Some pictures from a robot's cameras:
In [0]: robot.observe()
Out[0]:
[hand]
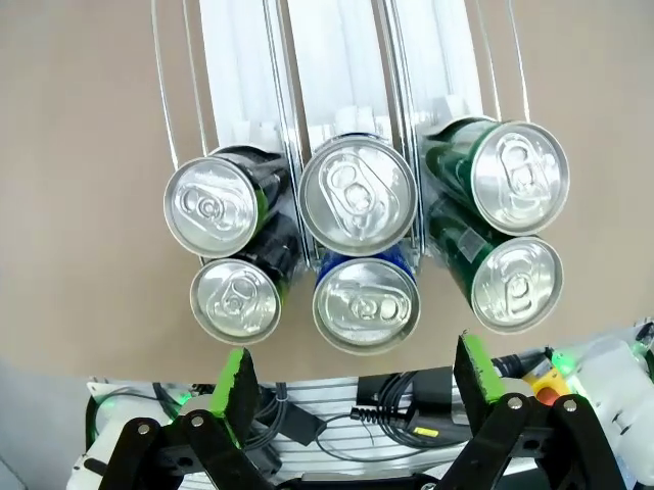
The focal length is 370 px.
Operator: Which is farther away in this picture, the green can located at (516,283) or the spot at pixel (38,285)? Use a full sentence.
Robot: Between the green can located at (516,283) and the spot at pixel (38,285), the object deeper in the scene is the spot at pixel (38,285).
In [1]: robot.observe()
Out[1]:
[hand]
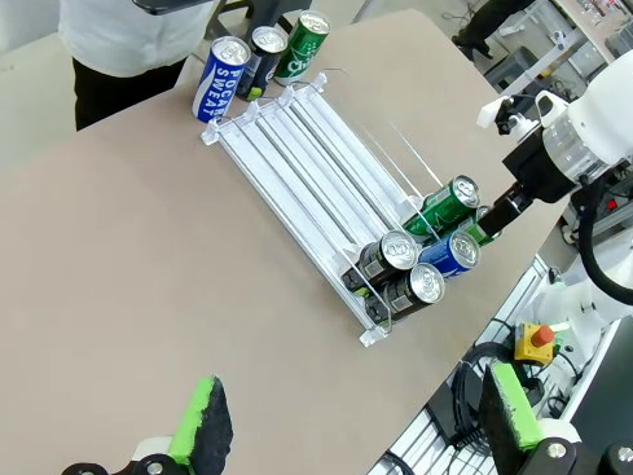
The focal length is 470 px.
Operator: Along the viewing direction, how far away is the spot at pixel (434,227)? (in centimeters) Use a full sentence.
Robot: The spot at pixel (434,227) has a depth from the camera of 68.1 cm.
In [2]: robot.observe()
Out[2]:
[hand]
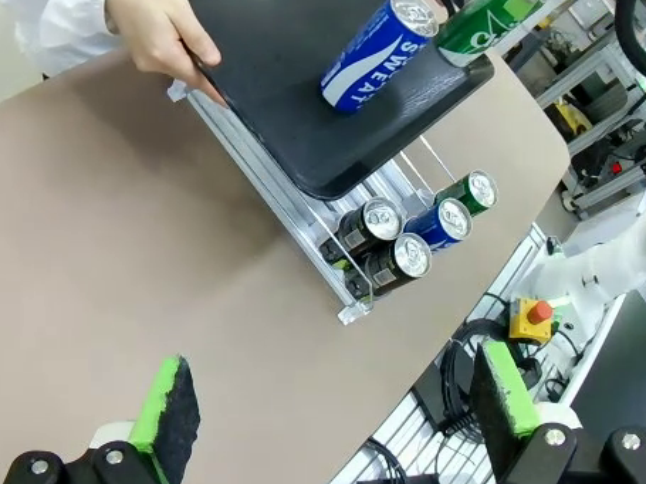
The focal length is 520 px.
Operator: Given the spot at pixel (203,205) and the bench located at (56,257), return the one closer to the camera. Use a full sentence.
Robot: Of the spot at pixel (203,205) and the bench located at (56,257), nearest the camera position is the bench located at (56,257).
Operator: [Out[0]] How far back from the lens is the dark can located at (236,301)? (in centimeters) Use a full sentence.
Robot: Along the camera's viewing axis, the dark can located at (236,301) is 19.5 cm out.
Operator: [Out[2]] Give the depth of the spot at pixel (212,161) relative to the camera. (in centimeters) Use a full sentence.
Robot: Looking through the camera, the spot at pixel (212,161) is about 62.9 cm away.
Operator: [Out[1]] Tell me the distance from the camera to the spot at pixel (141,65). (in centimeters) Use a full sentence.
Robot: From the lens, the spot at pixel (141,65) is about 74.1 cm away.
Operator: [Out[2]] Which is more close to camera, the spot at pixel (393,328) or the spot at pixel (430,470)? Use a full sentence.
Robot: Of the spot at pixel (430,470) and the spot at pixel (393,328), the one nearer the lens is the spot at pixel (393,328).
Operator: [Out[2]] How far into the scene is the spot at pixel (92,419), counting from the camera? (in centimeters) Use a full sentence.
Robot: The depth of the spot at pixel (92,419) is 47.1 cm.
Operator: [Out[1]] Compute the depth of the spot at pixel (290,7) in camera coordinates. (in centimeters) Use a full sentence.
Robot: The depth of the spot at pixel (290,7) is 167.7 cm.
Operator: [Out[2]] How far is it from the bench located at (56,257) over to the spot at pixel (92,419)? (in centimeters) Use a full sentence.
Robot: The actual distance between the bench located at (56,257) and the spot at pixel (92,419) is close to 17.8 cm.
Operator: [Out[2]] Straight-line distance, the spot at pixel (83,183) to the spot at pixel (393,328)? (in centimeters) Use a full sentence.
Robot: The real-world distance between the spot at pixel (83,183) and the spot at pixel (393,328) is approximately 43.3 cm.
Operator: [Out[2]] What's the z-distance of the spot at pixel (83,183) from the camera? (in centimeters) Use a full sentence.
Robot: The camera is separated from the spot at pixel (83,183) by 54.2 cm.
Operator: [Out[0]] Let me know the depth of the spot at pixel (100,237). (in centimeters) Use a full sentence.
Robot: The camera is separated from the spot at pixel (100,237) by 32.8 cm.
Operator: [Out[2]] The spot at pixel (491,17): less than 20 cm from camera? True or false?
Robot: false
